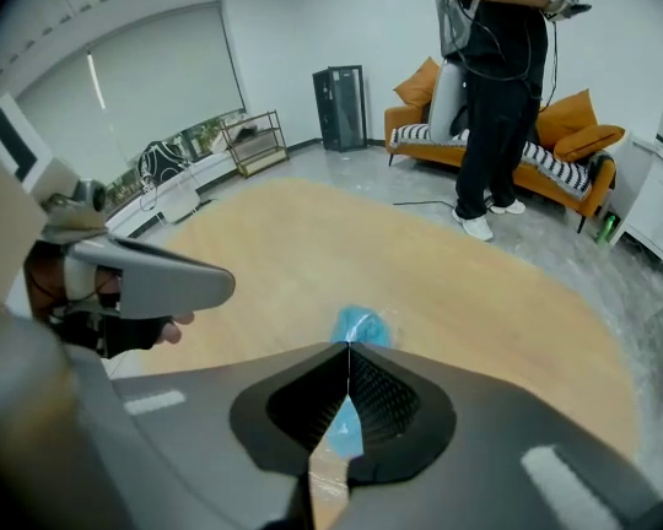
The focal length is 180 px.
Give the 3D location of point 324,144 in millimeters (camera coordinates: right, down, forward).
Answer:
(-124, -1705, 2325)

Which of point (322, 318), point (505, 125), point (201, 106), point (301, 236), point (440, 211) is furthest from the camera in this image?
point (201, 106)

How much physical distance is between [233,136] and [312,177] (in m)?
1.448

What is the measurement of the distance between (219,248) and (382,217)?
1.067 feet

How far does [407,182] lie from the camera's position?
1.293 metres

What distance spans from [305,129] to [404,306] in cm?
333.2

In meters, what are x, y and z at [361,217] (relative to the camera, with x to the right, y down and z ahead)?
(0.053, -0.085, 0.321)

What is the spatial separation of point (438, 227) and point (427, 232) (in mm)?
24

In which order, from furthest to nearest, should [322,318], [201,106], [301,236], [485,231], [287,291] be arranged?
[201,106]
[485,231]
[301,236]
[287,291]
[322,318]

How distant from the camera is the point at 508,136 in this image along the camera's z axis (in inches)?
15.92

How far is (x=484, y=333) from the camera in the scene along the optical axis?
152 millimetres

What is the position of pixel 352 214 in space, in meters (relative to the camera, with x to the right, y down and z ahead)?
(0.039, -0.095, 0.334)

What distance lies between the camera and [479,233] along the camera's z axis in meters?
0.756

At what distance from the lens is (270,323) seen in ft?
0.722

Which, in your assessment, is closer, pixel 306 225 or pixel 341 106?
pixel 306 225

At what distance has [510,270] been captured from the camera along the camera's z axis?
0.185m

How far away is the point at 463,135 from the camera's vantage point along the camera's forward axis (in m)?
0.919

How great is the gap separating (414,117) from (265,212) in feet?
5.818

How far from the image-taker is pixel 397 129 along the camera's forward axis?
48.84 inches

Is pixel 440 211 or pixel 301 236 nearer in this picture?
pixel 301 236

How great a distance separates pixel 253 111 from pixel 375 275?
301.7 centimetres

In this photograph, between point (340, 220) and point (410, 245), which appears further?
point (340, 220)

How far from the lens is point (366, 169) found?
5.222 feet
